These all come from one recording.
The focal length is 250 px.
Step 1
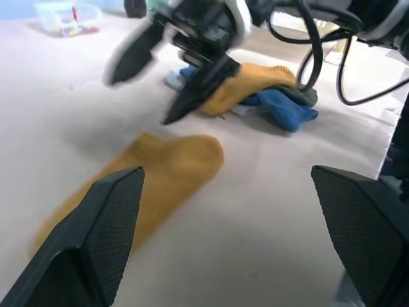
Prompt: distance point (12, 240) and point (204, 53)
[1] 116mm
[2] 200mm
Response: [2]

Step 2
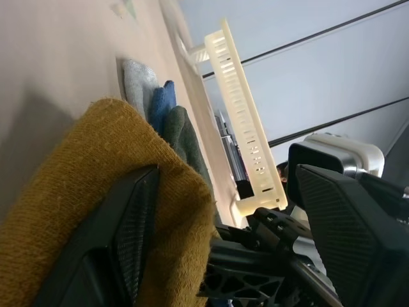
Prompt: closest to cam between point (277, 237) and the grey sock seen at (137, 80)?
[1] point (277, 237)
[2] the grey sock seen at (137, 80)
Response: [1]

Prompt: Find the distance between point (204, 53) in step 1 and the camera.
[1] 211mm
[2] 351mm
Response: [1]

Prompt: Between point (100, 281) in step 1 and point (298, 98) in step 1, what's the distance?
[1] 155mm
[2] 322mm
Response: [2]

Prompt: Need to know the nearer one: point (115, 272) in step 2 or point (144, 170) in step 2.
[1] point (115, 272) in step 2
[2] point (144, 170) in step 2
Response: [1]

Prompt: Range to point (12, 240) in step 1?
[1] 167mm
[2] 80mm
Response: [1]

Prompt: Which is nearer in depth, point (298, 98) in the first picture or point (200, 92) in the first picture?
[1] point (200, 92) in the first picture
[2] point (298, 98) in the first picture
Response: [1]

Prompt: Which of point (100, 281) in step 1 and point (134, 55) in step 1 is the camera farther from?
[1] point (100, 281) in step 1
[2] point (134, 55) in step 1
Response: [2]

